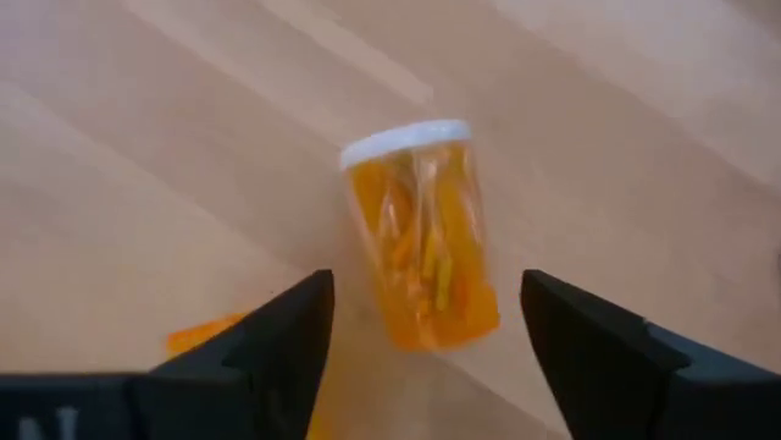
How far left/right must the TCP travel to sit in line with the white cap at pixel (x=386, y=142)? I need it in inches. 0.5 inches to the left
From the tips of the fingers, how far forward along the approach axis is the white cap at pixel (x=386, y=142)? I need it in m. 0.031 meters
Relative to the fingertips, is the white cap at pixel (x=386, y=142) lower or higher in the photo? higher
